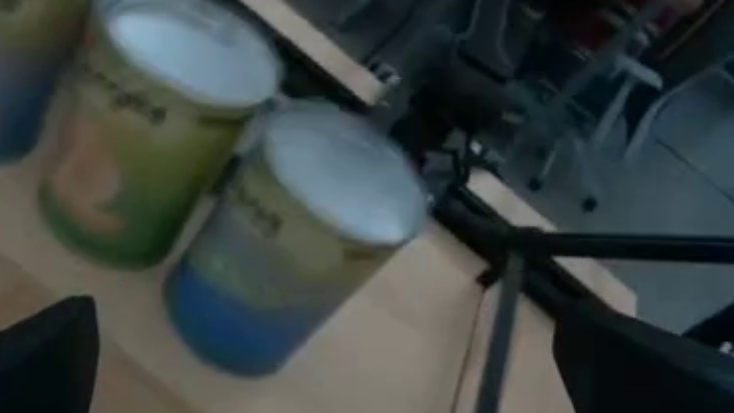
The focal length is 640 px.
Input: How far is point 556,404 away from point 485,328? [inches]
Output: Around 12.4 inches, point to point.
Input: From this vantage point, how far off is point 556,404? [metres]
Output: Maybe 0.639 metres.
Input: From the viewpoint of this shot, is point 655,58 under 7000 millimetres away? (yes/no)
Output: yes
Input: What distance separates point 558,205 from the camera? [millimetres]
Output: Estimated at 2792 millimetres.
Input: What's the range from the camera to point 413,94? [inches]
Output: Close to 28.2 inches.
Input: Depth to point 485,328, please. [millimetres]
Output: About 372 millimetres.
